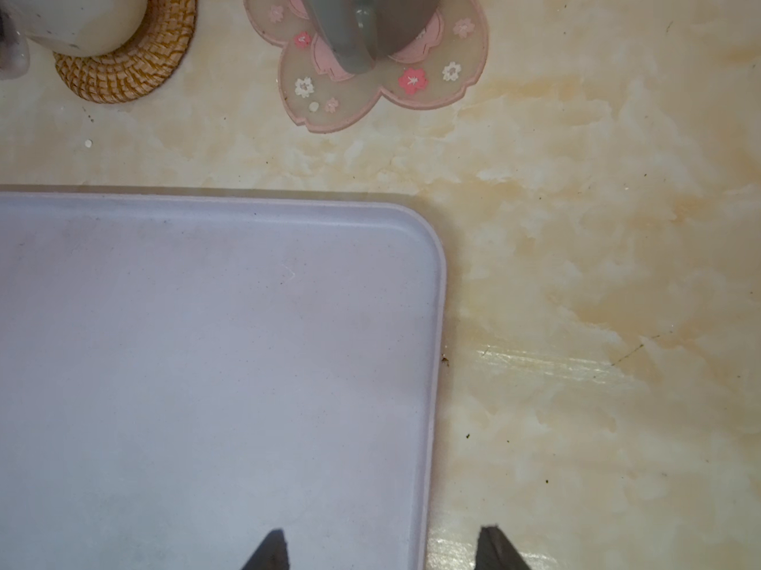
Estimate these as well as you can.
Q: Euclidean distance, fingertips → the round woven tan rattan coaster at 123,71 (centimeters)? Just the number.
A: 30.5
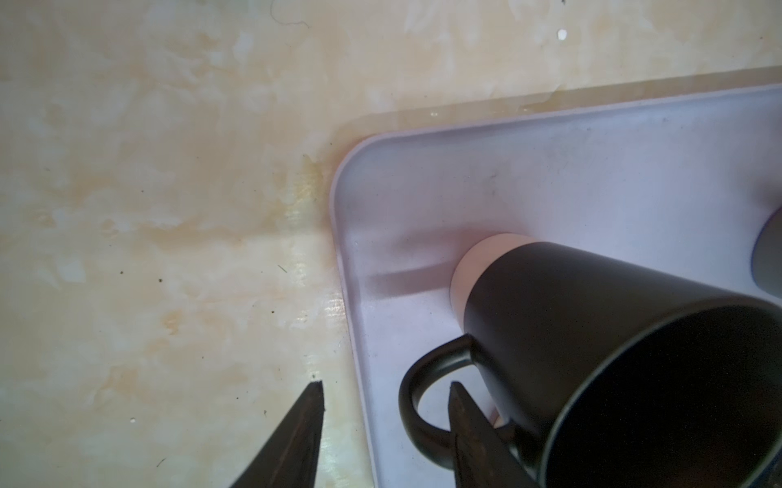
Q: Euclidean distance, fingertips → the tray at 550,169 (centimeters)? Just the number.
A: 15.2
